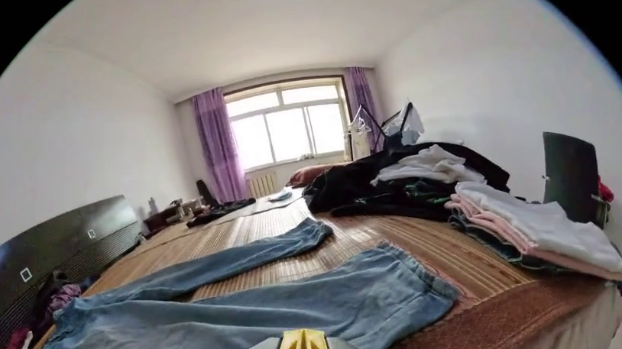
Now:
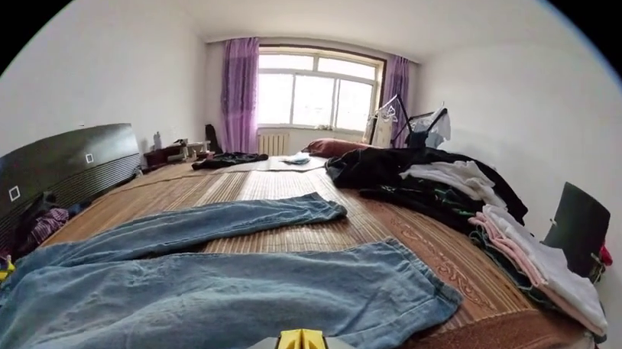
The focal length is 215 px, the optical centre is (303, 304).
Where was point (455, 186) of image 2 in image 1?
[426, 176]
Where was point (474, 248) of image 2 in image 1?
[453, 234]
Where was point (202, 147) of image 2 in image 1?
[196, 203]
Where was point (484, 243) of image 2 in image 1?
[463, 224]
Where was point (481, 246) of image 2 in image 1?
[461, 229]
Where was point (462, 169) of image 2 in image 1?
[428, 157]
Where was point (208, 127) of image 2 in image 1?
[199, 183]
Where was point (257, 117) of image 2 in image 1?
[241, 163]
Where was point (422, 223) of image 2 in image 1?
[396, 224]
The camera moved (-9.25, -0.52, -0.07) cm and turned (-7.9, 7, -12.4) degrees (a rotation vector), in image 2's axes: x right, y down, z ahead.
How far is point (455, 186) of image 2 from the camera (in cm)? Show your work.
In image 1: (426, 176)
Lens distortion: too large to triangulate
Depth by eye ~ 53.3 cm
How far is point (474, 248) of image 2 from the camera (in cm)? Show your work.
In image 1: (453, 234)
Lens distortion: too large to triangulate
Depth by eye ~ 37.9 cm
